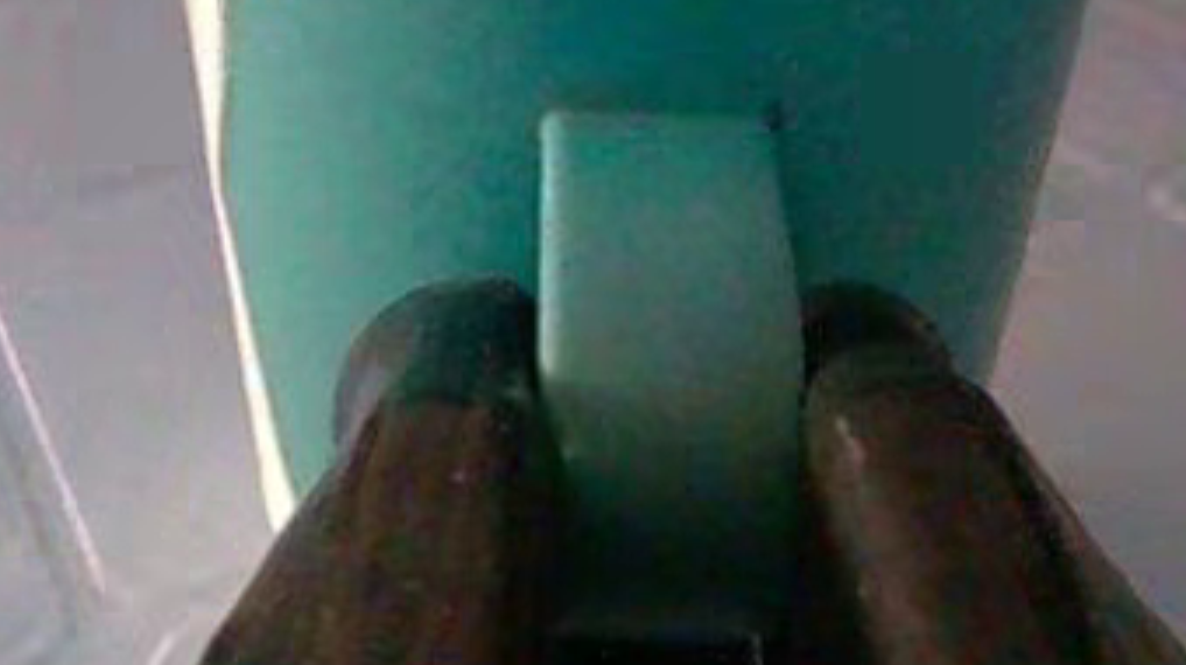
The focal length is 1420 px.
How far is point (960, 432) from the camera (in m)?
0.07
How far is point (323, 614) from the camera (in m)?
0.06
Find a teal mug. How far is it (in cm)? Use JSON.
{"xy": [652, 8], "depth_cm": 9.0}
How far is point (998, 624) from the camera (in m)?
0.06
